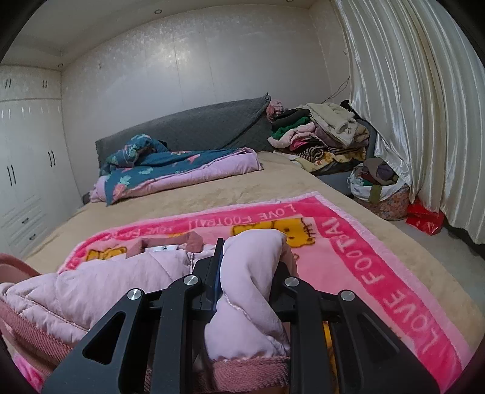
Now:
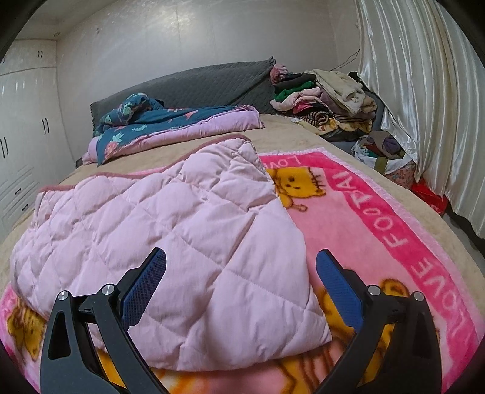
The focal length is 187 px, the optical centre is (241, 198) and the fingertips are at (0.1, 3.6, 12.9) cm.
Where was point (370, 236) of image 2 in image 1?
[350, 276]
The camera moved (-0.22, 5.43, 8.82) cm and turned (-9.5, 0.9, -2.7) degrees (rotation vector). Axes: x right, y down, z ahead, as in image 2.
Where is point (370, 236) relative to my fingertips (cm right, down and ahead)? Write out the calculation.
In image 1: (350, 276)
Lens distortion: too large to triangulate
Depth by eye ≈ 25.1 cm
Right of the camera ≈ 21.5 cm
Down from the camera ≈ 6.4 cm
From the fingertips = (right, down, depth) - fingertips = (21.5, 6.4, 25.1) - (0.1, 3.6, 12.9) = (21.4, 2.8, 12.2) cm
Between the fingers? no
